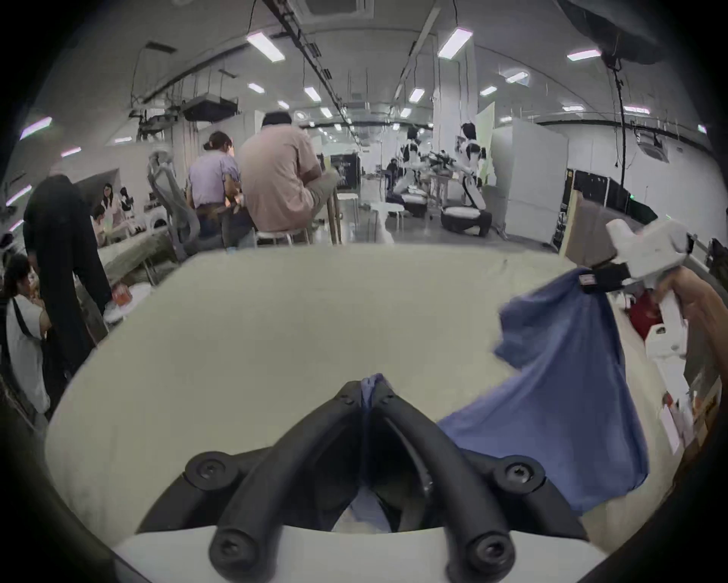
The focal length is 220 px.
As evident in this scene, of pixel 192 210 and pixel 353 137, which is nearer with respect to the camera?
pixel 192 210

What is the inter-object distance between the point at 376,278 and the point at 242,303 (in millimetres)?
376

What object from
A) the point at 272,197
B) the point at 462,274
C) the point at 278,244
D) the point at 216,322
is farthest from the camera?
the point at 278,244

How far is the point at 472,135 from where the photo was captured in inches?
80.90

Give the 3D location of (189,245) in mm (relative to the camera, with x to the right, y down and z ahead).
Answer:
(-1153, -307, 1094)

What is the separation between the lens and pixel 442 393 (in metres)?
0.302

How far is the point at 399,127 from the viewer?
5500 mm

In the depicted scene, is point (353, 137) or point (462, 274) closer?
point (462, 274)

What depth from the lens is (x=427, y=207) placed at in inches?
130.85

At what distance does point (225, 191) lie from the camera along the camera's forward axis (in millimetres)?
1176

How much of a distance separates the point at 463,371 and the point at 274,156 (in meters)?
1.205

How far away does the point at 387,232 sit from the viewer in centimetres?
266.8

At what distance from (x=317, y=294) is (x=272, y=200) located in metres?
0.765

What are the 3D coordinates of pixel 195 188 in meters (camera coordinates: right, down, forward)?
(-1.169, -0.714, 1.080)

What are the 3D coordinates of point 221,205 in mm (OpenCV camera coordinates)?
(-970, -586, 1180)

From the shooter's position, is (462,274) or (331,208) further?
(331,208)

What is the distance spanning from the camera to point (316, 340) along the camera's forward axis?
406 mm

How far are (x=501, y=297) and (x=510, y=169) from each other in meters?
2.835

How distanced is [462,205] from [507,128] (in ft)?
4.601

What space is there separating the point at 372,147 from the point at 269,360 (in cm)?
734.4

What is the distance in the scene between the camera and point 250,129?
431.9cm

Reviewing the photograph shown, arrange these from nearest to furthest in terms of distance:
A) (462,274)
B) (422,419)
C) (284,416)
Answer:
(422,419)
(284,416)
(462,274)

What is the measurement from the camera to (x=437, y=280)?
1.987 ft
